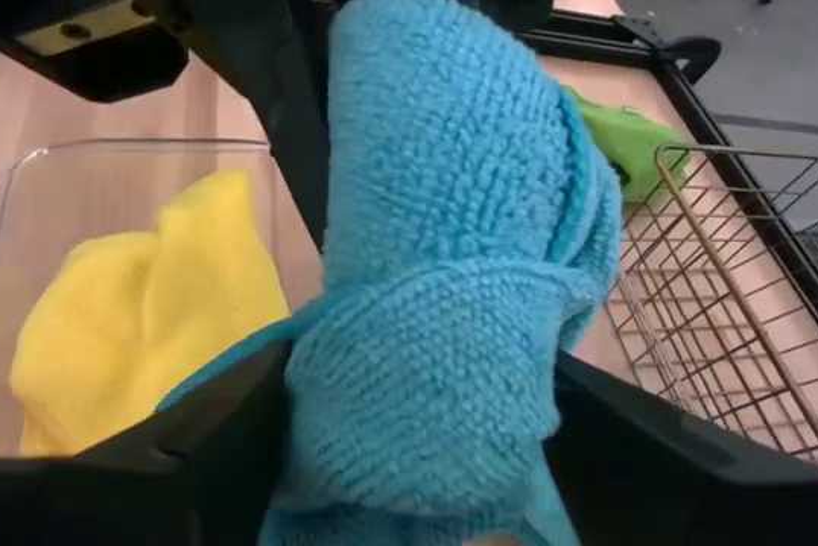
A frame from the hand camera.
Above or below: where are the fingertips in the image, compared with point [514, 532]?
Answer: The fingertips appear above point [514, 532] in the image.
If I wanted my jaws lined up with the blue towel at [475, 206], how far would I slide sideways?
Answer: Roughly 0.005 m right.
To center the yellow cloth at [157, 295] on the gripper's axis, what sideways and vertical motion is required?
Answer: You'd move 0.106 m left and 0.032 m down.
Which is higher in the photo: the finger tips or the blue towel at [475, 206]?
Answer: The blue towel at [475, 206] is higher in the photo.
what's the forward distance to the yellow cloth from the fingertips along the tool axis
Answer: Approximately 0.109 m.
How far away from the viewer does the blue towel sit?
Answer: The depth is 0.070 m.
